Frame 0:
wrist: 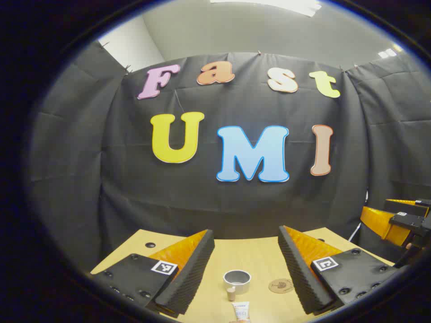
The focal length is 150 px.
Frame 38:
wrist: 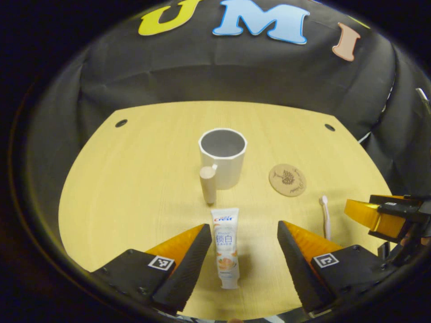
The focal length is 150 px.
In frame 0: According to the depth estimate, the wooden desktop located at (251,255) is 501 millimeters from the camera.
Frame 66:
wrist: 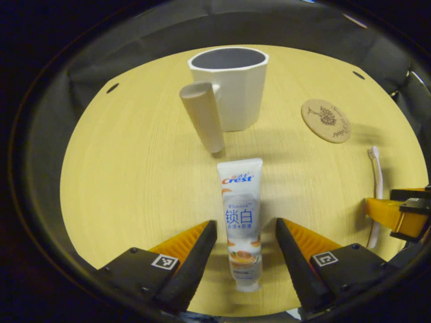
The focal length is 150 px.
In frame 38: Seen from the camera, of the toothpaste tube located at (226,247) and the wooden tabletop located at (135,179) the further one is the wooden tabletop.
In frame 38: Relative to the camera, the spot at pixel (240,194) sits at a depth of 289 millimeters.
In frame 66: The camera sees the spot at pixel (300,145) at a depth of 168 millimeters.
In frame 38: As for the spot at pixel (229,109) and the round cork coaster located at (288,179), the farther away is the spot at pixel (229,109).
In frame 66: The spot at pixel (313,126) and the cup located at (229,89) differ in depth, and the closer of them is the cup located at (229,89).
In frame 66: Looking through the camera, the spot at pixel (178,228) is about 156 millimeters away.
